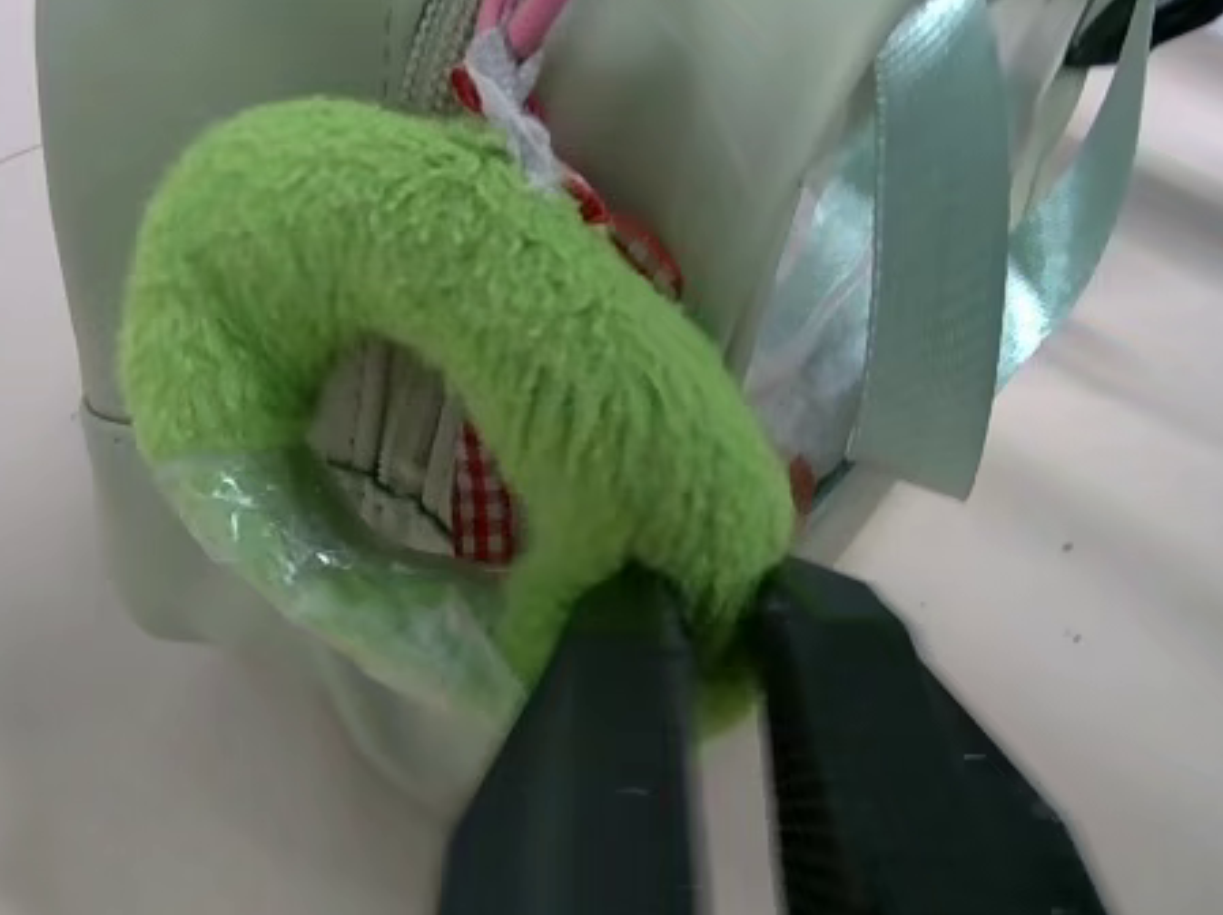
width of the green plush keychain @ x=317, y=230:
68 mm.
camera depth of the green plush keychain @ x=317, y=230:
92 mm.
